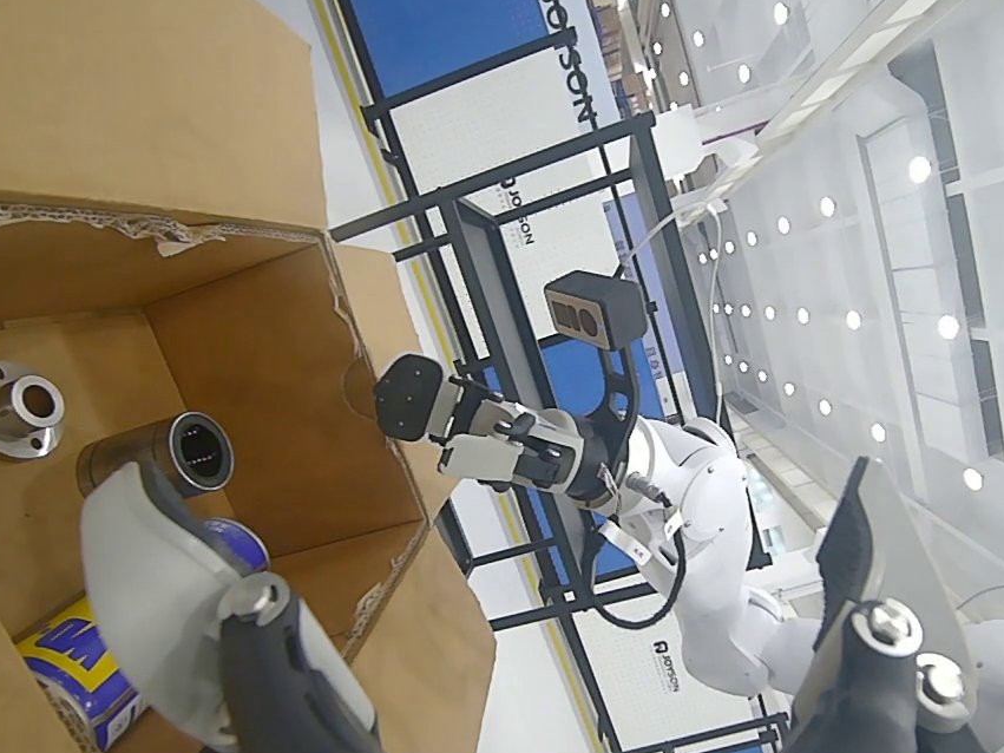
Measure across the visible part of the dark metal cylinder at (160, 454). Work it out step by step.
Physical size ≈ 8.8 cm
Endpoints: (79, 454), (233, 454)
Size in the image = 233 - 79 = 154 px
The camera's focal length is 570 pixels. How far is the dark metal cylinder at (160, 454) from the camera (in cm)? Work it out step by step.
Depth = focal length · physical size / size in the image = 570 · 8.8 / 154 = 32.6 cm
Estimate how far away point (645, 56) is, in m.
5.324
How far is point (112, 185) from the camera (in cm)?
21.4
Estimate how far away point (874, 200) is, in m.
4.890
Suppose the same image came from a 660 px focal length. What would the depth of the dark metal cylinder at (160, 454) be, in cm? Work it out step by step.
Depth = focal length · physical size / size in the image = 660 · 8.8 / 154 = 37.7 cm
